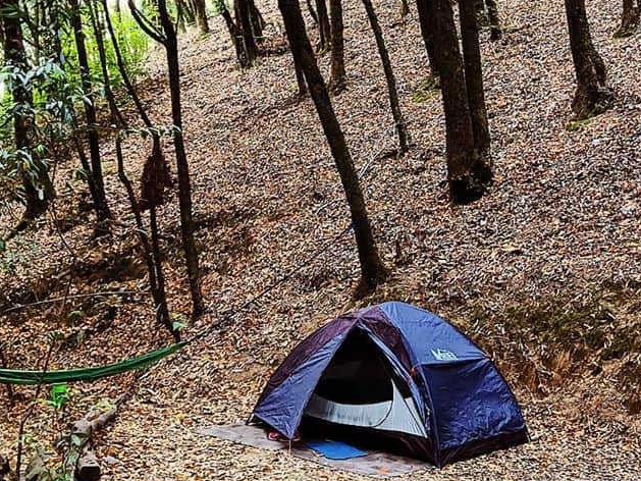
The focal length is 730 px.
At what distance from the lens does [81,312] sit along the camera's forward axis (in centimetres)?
1177

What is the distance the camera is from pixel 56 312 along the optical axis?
39.6 ft

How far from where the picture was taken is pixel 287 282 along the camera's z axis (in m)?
10.7

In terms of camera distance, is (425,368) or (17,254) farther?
(17,254)

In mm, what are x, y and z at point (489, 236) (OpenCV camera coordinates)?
(2114, -44, 8924)

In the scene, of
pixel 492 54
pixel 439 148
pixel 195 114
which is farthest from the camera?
pixel 195 114

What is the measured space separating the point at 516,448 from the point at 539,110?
20.4 feet

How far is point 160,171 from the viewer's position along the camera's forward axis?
14.0 meters

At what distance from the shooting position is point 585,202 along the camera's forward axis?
844 centimetres

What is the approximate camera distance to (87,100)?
753cm

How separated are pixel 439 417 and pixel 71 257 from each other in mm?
8369

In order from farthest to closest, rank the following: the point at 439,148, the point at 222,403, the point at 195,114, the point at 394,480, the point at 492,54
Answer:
1. the point at 195,114
2. the point at 492,54
3. the point at 439,148
4. the point at 222,403
5. the point at 394,480

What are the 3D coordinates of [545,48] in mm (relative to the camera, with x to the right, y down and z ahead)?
(4270, -3645, 13293)

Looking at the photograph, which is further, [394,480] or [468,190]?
[468,190]

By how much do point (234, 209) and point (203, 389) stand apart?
4715 millimetres

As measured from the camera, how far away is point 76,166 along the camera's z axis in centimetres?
1619

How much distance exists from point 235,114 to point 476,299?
10317mm

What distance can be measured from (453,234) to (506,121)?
9.46 feet

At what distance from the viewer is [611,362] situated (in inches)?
264

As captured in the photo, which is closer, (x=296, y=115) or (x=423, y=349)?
(x=423, y=349)

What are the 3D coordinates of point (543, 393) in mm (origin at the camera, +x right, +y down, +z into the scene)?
(2221, 1524, 7132)

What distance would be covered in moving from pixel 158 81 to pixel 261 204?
1005 centimetres

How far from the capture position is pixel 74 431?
7.59 meters
